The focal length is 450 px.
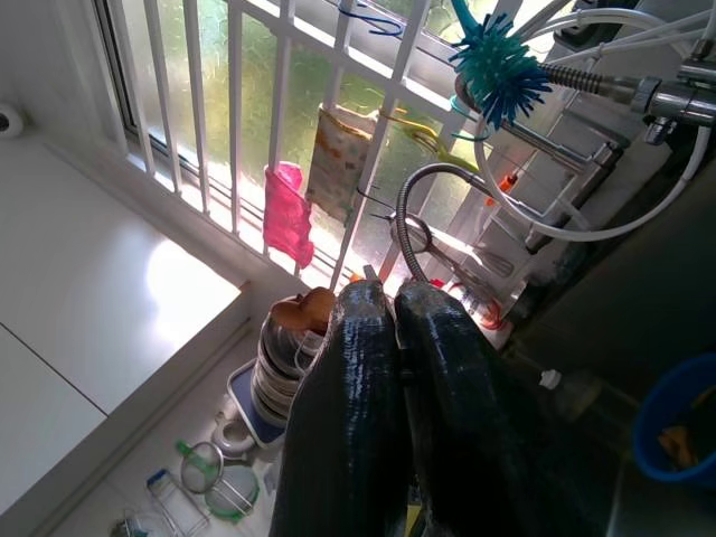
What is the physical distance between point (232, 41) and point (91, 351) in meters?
0.774

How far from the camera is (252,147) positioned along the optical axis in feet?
3.275

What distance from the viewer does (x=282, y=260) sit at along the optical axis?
1.079 metres

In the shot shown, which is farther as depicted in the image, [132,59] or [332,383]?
[132,59]

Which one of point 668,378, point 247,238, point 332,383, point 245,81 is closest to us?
point 332,383

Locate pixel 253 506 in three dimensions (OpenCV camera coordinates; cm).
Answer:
(-26.9, 63.6, 115.2)

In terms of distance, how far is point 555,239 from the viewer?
60.3cm

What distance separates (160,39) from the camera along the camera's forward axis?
914 millimetres

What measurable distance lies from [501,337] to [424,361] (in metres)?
0.679

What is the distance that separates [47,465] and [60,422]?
0.087 m

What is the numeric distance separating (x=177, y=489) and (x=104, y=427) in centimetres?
28.0

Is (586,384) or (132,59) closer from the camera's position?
(586,384)

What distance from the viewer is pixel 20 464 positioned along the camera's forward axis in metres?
0.901

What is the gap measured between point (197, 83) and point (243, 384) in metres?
0.762

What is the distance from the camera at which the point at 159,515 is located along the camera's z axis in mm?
1108

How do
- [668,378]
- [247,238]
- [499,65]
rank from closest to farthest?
[499,65], [668,378], [247,238]

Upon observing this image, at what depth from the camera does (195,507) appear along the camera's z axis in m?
1.129

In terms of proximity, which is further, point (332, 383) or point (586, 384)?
point (586, 384)

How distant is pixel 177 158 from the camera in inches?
45.14

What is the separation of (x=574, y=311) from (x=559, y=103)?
0.889 ft

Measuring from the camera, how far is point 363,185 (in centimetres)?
79.8

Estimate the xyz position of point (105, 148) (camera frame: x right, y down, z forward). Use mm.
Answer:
(-702, -319, 1238)

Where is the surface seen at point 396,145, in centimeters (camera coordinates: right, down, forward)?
(6.5, -18.9, 72.4)
